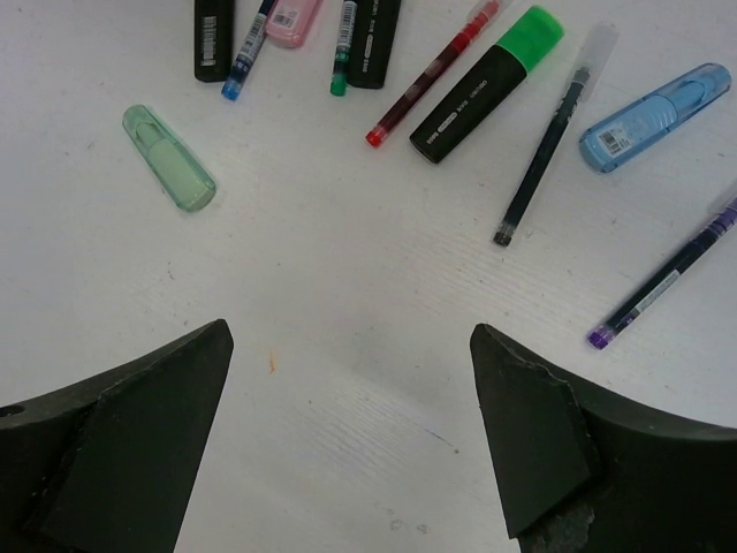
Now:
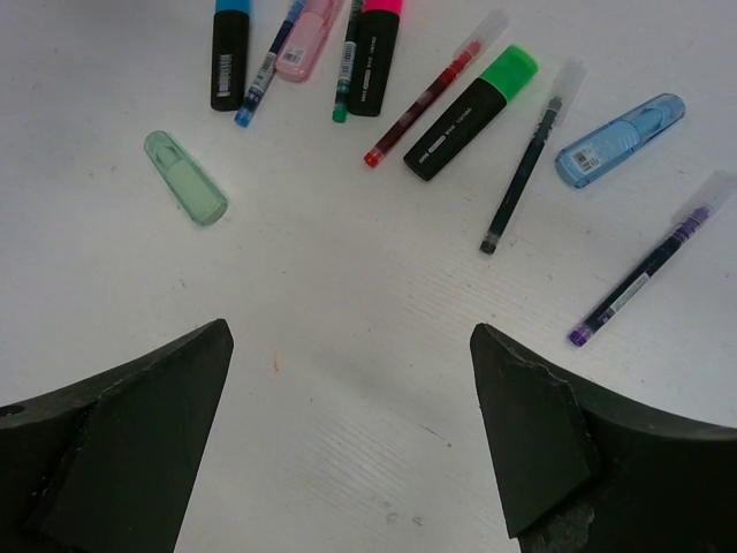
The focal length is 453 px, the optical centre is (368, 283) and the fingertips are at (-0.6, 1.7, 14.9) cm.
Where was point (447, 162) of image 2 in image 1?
[459, 142]
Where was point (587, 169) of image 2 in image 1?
[616, 152]
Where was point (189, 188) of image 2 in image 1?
[173, 170]
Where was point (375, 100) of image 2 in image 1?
[378, 71]
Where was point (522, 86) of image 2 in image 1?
[544, 55]
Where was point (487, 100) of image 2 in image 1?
[505, 71]
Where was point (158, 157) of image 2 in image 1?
[138, 135]
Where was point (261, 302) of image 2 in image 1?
[256, 297]
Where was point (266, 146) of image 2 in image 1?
[257, 123]
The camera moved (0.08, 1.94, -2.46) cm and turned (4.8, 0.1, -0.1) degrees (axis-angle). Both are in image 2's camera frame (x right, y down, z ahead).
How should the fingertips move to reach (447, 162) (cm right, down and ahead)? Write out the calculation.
In image 1: (459, 142)
Lens distortion: small
With the camera's turn undone = (459, 142) rotated by (-4.8, -0.1, 0.1) degrees = (456, 183)
Parallax in y = 183 - 162 = 21 px
Pixels from centre = 183 - 283 = -100 px
Depth = (focal length × move down - pixels from centre × move ahead) / parallax = (453 × 1.94 - (-100) × (-2.46)) / 21 = (878.82 - 246) / 21 = 632.82 / 21 = 30.1 cm
Right of the camera = (x - centre x) × depth / focal length = (447 - 368) × 30.1 / 453 = 5.2 cm
Down from the camera = (y - centre y) × depth / focal length = (162 - 283) × 30.1 / 453 = -8.0 cm
Offset = (right, down, depth) - fingertips = (5.2, -8.0, 30.1) - (-0.6, 1.7, 14.9) = (5.8, -9.7, 15.2) cm
Would closing now pinch that exact spot? no
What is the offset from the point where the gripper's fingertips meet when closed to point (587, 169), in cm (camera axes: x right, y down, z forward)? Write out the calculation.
In image 1: (616, 152)
Lens distortion: small
With the camera's turn undone = (616, 152) rotated by (-4.8, -0.1, 0.1) degrees = (610, 193)
Parallax in y = 193 - 169 = 24 px
Pixels from centre = 193 - 283 = -90 px
Depth = (focal length × move down - pixels from centre × move ahead) / parallax = (453 × 1.94 - (-90) × (-2.46)) / 24 = (878.82 - 221.4) / 24 = 657.42 / 24 = 27.4 cm
Right of the camera ≈ 13.4 cm
Down from the camera ≈ -6.9 cm
Offset = (right, down, depth) - fingertips = (13.4, -6.9, 27.4) - (-0.6, 1.7, 14.9) = (14.0, -8.6, 12.5) cm
Would closing now pinch that exact spot? no
